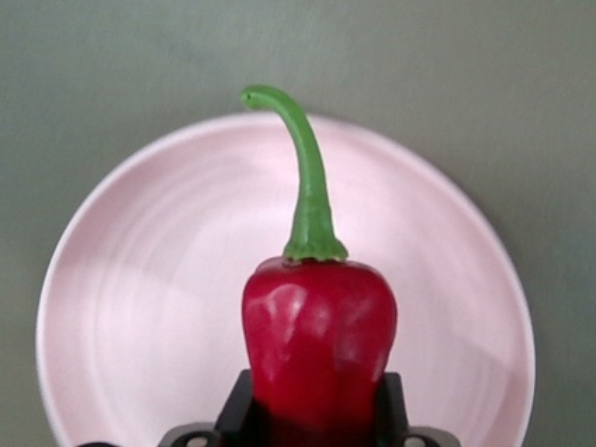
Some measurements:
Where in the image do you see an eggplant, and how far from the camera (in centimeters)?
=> This photo doesn't show any eggplant.
Is the gap between the camera and the chili pepper smaller than 25 cm?
=> yep
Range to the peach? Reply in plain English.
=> I can't spot any peach.
